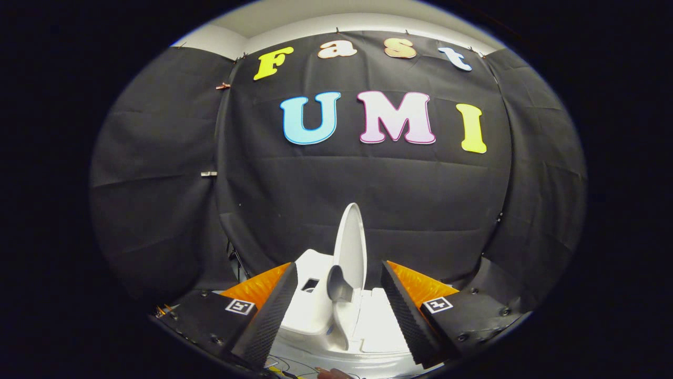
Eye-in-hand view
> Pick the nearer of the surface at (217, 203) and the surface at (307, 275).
the surface at (307, 275)
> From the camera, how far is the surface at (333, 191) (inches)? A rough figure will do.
32 in
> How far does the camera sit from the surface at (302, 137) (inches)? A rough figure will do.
31 in
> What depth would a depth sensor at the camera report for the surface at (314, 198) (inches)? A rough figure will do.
33 in
